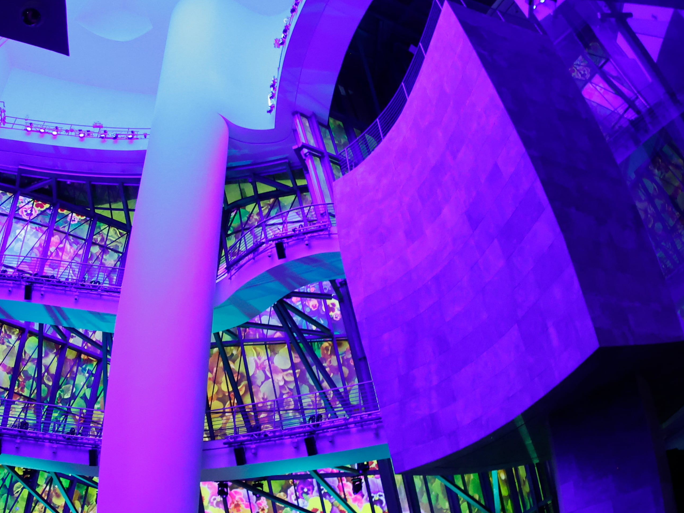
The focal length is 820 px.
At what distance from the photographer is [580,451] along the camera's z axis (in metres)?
12.8

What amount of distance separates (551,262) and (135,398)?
945 cm

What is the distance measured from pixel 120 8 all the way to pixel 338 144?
389 inches

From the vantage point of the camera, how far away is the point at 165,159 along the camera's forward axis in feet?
68.7

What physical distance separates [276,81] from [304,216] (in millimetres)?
3955

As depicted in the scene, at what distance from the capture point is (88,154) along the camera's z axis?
94.4ft

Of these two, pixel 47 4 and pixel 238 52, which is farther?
pixel 238 52

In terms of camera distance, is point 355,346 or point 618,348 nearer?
point 618,348

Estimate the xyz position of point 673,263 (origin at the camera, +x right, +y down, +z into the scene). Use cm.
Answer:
(266, 6, 682)

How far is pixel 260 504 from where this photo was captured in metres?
28.7

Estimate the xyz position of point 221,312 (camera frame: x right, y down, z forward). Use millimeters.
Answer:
(-3504, 1613, 23532)

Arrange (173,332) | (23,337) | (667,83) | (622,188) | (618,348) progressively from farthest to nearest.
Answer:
(23,337)
(173,332)
(622,188)
(618,348)
(667,83)

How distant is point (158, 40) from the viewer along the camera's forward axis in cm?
3030

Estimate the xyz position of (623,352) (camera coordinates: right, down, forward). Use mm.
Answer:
(3875, 1344, 11611)

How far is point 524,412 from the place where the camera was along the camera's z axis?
12.8 meters

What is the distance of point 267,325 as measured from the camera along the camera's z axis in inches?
1186

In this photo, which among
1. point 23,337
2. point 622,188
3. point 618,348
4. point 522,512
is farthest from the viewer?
point 23,337

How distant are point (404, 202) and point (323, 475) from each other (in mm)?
14757

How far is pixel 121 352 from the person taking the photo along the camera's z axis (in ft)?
59.6

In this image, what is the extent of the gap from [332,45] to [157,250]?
25.2 ft

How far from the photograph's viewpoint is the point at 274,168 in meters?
29.0

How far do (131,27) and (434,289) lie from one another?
62.2ft

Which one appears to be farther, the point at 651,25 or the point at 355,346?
the point at 355,346
